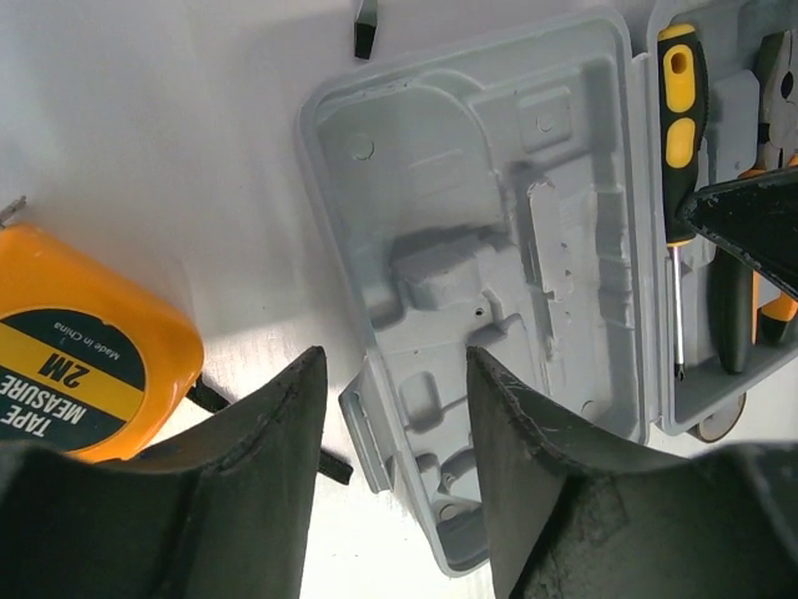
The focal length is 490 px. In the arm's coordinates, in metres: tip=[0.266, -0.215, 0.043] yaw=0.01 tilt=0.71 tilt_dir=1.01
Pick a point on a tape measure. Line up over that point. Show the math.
Tape measure: at (101, 358)
Where the gripper would land: (365, 334)
Offset right in the image ≈ -0.078 m
Offset up in the image ≈ 0.011 m (measured in the arm's xy plane; from this camera angle, the point appears below the landing spot)
Image right, in the arm's axes = (cos(yaw), sin(yaw)) = (cos(0.01), sin(0.01)) = (1.000, 0.010)
Image up, in the arm's axes = (-sin(yaw), cos(yaw)) = (-0.010, 1.000)
Move = offset right × image right + offset up × image up = -0.078 × (1.000, 0.010) + 0.011 × (-0.010, 1.000) = (-0.078, 0.010) m
New position = tip + move = (0.266, -0.215) + (-0.078, 0.010) = (0.188, -0.205) m
Length of the move = √((-0.078)² + 0.010²) = 0.079 m
Lined up before moving (within 0.02 m)? 0.079 ≥ 0.02, so no
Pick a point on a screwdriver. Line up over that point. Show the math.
Screwdriver: at (682, 63)
Where the gripper would land: (365, 334)
Offset right in the image ≈ 0.126 m
Offset up in the image ≈ 0.094 m
Image right, in the arm's axes = (cos(yaw), sin(yaw)) = (cos(0.01), sin(0.01)) = (1.000, 0.010)
Image up, in the arm's axes = (-sin(yaw), cos(yaw)) = (-0.010, 1.000)
Move = offset right × image right + offset up × image up = 0.126 × (1.000, 0.010) + 0.094 × (-0.010, 1.000) = (0.125, 0.095) m
New position = tip + move = (0.266, -0.215) + (0.125, 0.095) = (0.391, -0.120) m
Length of the move = √(0.125² + 0.095²) = 0.157 m
Lined up before moving (within 0.02 m)? 0.157 ≥ 0.02, so no
